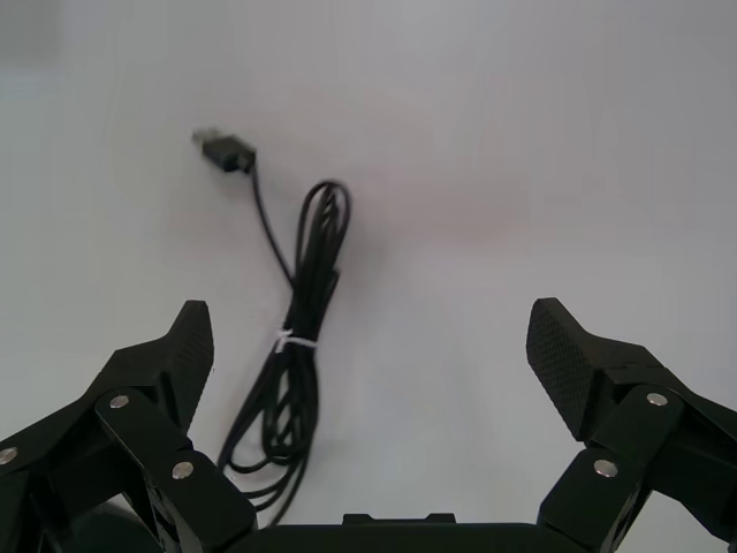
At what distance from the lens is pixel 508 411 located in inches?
10.81

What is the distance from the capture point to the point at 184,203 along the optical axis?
26.6 centimetres

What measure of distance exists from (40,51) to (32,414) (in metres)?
0.201

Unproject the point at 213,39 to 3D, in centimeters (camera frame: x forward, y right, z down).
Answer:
(26.5, -8.4, -12.8)

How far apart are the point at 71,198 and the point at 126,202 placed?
3.1 cm

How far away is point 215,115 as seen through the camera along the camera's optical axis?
0.266m

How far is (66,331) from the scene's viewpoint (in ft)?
0.870

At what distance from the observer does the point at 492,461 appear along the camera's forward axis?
0.276 m

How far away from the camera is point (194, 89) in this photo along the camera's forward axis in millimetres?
265

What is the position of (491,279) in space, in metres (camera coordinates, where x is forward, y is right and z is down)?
(0.273, 0.065, 0.002)

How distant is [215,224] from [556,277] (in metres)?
0.185

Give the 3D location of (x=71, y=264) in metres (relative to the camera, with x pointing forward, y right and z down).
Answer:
(0.264, -0.163, -0.007)

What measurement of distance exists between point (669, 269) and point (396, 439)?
172 mm

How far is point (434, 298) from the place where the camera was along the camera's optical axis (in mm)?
272

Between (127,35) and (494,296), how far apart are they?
0.244 metres

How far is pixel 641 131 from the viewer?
0.275 meters

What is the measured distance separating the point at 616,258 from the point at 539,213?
48 mm

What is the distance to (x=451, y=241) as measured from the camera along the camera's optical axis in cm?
27.2
